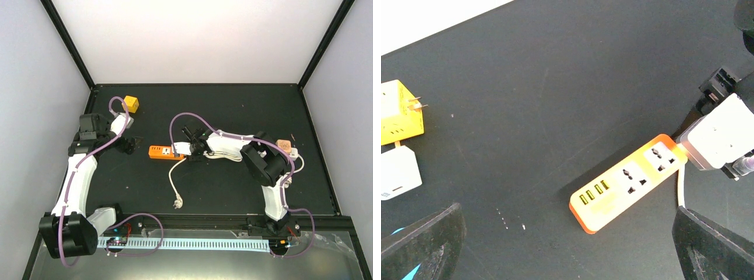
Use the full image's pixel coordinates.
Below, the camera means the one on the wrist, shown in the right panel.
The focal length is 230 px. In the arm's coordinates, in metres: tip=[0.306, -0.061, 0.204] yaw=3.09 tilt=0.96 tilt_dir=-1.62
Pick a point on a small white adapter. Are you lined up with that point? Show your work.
Small white adapter: pixel (398, 172)
Going straight down, the gripper lands at: (569, 252)
Offset right in the picture ≈ -0.214 m
Offset up in the picture ≈ 0.084 m
Picture right, in the arm's axes = (cos(yaw), sin(yaw)) = (cos(3.09), sin(3.09)) = (-0.999, 0.052)
Picture up, in the arm's axes = (-sin(yaw), cos(yaw)) = (-0.052, -0.999)
Move = offset right · picture right + offset up · picture up = -0.214 · (-0.999, 0.052) + 0.084 · (-0.052, -0.999) = (0.209, -0.095) m
New position = tip + move = (0.306, -0.061) + (0.209, -0.095) = (0.515, -0.156) m
Distance to move = √(0.209² + (-0.095)²) = 0.230 m
Lined up (within 0.02 m)? 0.230 ≥ 0.02, so no
